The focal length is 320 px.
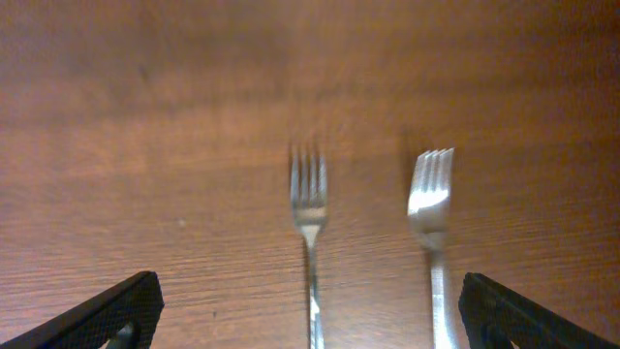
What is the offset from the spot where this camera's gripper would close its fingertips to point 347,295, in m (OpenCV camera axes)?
(0.028, 0.050, 0.125)

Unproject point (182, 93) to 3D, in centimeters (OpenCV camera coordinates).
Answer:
(-8.7, -5.6, 21.9)

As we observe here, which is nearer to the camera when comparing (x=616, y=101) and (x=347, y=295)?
(x=347, y=295)

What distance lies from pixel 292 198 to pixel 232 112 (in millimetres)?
73

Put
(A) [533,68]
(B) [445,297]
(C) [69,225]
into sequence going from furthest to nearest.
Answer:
(A) [533,68] > (B) [445,297] > (C) [69,225]

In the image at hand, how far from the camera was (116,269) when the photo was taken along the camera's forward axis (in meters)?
0.21

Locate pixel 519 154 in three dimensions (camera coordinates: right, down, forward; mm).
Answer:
(164, -14, 241)

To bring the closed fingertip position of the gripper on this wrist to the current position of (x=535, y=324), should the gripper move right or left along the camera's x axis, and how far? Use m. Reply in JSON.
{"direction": "right", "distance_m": 0.047}

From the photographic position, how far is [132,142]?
213mm

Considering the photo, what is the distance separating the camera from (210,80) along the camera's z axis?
0.725ft

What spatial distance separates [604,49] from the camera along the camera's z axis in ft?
0.84

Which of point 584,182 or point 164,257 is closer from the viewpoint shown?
point 164,257

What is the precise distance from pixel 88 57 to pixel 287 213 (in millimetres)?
175

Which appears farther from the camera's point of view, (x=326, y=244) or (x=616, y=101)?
(x=616, y=101)

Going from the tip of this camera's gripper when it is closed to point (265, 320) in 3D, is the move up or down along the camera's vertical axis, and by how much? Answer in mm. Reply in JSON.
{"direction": "down", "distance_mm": 65}

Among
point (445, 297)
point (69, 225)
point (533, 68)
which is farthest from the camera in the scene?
point (533, 68)

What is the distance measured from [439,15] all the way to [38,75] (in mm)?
293

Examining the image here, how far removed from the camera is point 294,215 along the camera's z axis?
0.721ft

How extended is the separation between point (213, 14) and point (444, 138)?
0.19 metres

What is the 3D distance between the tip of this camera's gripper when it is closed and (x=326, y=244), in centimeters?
12.8

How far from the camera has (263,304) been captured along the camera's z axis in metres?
0.21

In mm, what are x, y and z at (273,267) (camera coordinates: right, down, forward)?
(-23, 64, 216)

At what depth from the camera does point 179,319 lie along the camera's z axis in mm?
208

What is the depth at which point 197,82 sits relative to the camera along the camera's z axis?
0.722ft

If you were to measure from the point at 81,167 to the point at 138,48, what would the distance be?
3.53 inches

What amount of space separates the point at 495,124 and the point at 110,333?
0.870 ft

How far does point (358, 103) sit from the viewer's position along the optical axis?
0.23 m
